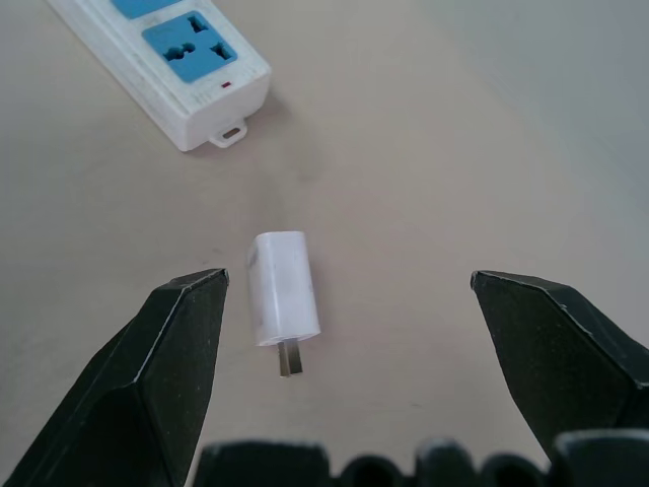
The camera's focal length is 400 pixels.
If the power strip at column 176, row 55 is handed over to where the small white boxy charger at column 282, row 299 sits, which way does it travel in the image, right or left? right
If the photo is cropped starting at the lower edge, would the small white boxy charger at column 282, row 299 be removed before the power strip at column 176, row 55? yes
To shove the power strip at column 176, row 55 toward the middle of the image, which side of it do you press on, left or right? left
